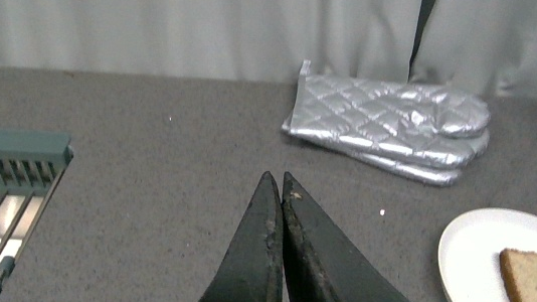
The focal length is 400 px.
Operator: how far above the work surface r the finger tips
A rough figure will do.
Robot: 27 centimetres
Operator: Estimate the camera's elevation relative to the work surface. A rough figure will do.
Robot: 35 centimetres
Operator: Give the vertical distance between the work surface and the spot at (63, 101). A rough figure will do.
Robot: 0 centimetres
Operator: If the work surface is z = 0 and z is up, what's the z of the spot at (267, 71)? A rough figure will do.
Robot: 2 centimetres
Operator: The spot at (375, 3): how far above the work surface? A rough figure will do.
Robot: 14 centimetres
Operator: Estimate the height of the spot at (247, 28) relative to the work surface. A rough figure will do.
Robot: 9 centimetres
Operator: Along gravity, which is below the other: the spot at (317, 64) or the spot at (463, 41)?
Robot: The spot at (317, 64)
